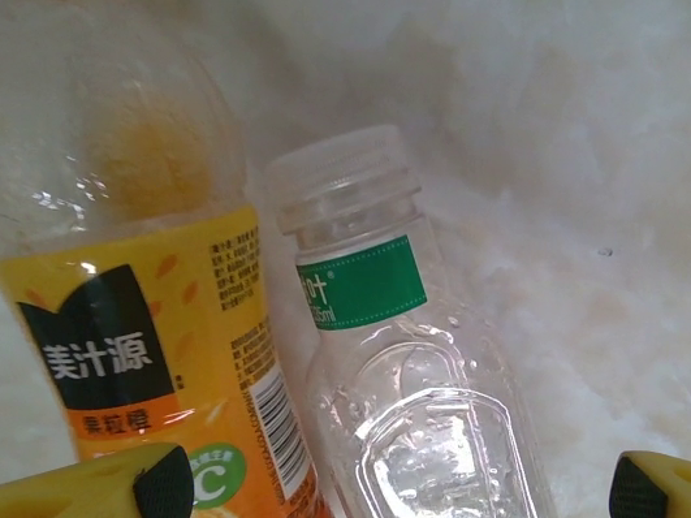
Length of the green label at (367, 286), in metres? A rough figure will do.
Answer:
Approximately 0.03 meters.
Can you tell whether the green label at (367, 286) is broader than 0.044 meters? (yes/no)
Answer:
No
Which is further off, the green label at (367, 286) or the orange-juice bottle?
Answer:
The green label is further away.
